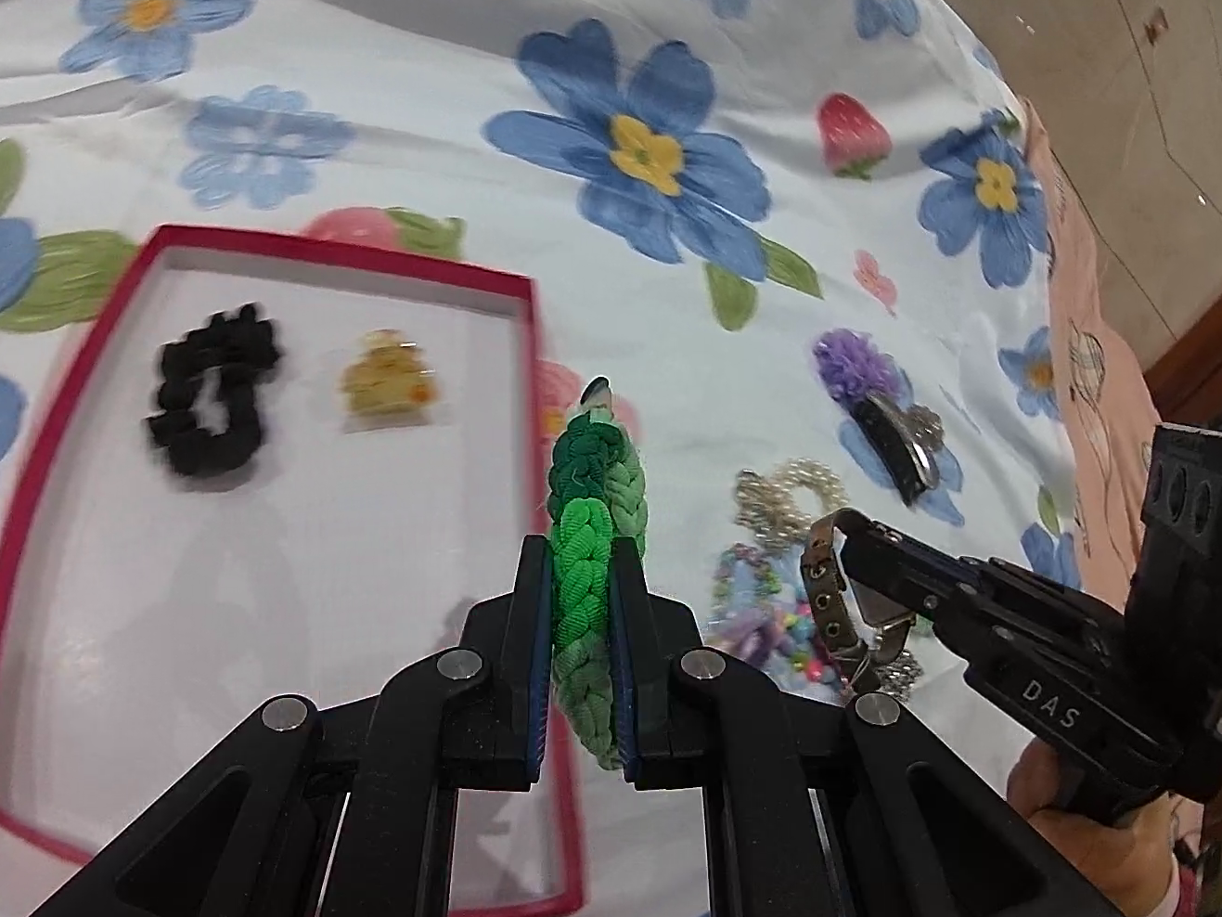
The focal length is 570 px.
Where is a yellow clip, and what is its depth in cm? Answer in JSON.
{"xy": [386, 381], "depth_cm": 23.8}
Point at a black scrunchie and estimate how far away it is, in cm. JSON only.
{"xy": [212, 393], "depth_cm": 20.9}
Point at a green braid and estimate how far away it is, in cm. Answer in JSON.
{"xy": [595, 533], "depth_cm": 11.0}
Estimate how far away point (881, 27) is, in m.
0.478
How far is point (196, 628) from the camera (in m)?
0.164
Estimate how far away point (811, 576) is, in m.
0.155
